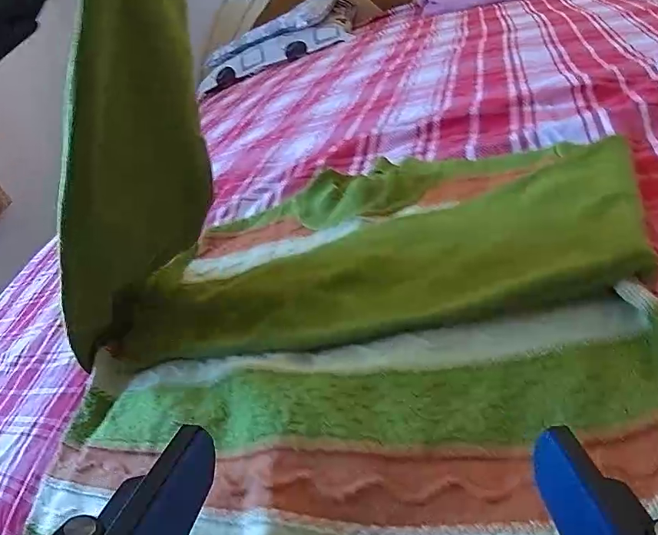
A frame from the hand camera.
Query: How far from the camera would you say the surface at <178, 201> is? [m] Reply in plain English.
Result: Seen from the camera, the surface at <178, 201> lies at a depth of 0.310 meters.
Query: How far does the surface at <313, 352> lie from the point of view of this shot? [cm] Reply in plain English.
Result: The depth of the surface at <313, 352> is 25.1 centimeters.
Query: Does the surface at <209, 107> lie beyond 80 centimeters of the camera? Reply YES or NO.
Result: YES
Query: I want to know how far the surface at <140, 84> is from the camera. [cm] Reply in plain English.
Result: The camera sees the surface at <140, 84> at a depth of 24.3 centimeters.
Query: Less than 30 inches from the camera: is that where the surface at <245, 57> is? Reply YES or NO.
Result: NO
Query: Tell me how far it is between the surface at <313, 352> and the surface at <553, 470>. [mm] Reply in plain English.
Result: The actual distance between the surface at <313, 352> and the surface at <553, 470> is close to 171 millimeters.
